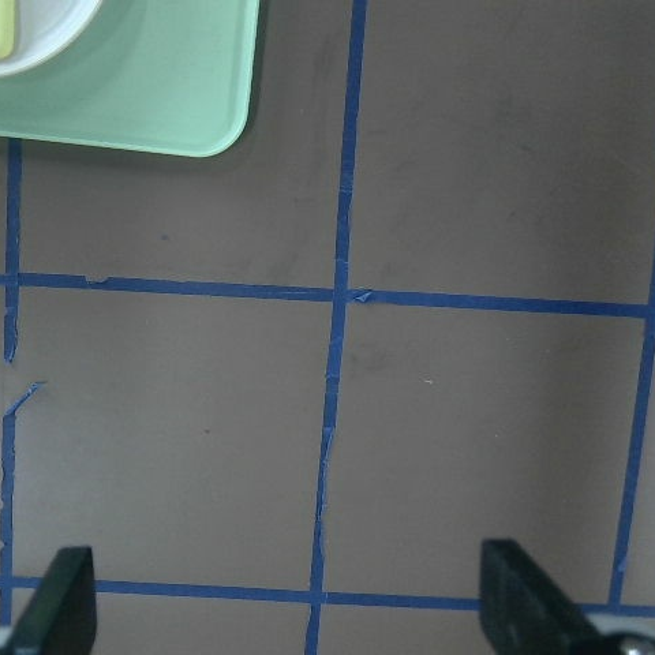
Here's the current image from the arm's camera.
[INFO] the plate at x=57, y=29 horizontal offset from tool tip (millimetres; use signs: + is right): -141
[INFO] the plate at x=57, y=29 vert. offset from the gripper's centerline, wrist cam (millimetres; count up as positive): 239
[INFO] remaining end effector advance to the plate at x=57, y=29 (millimetres): 312
